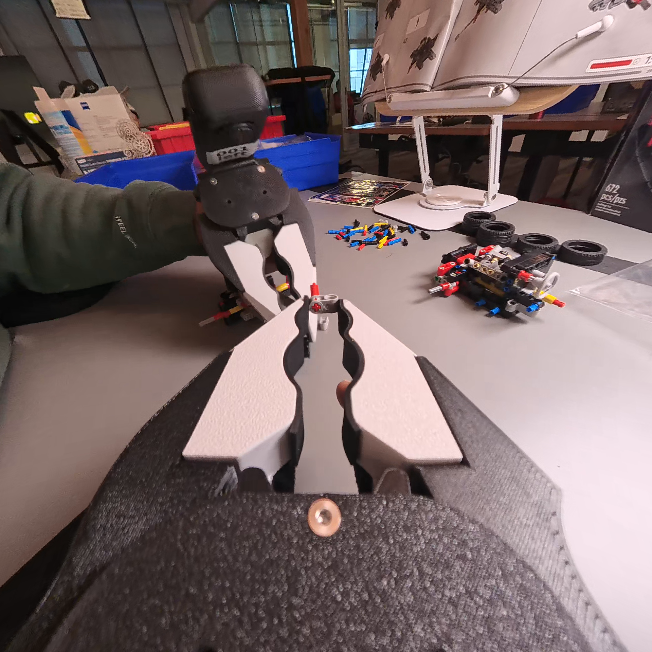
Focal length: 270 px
### Measure the surface at x=65, y=243 to the car chassis at x=494, y=278, straight line. Use mm. Return JSON.
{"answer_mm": 443}

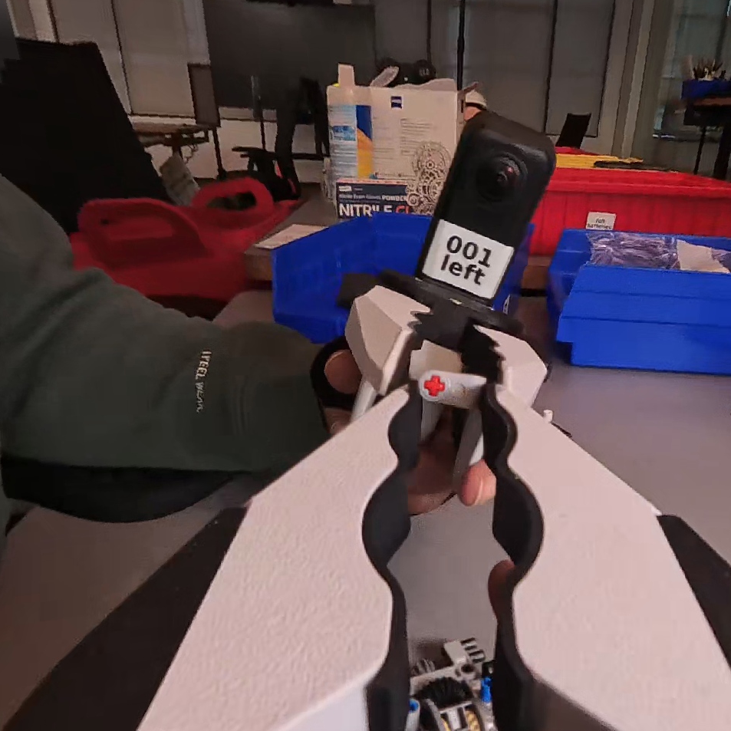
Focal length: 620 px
### Measure the small grey connector at x=458, y=390 to the surface at x=136, y=410, straight line. Use mm. Return JSON.
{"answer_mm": 288}

